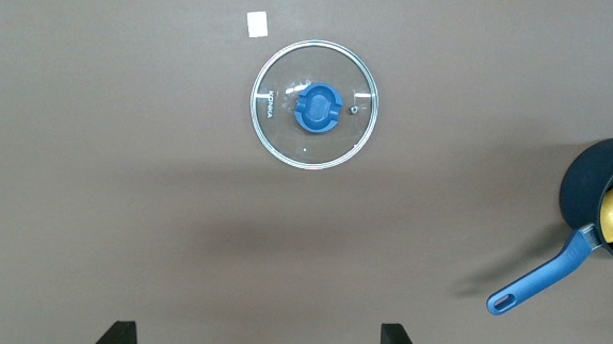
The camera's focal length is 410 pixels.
will need to grip the blue knob seen at <320, 101>, how wide is it
Use inches. No need to be exact. Leave out the unit.
2
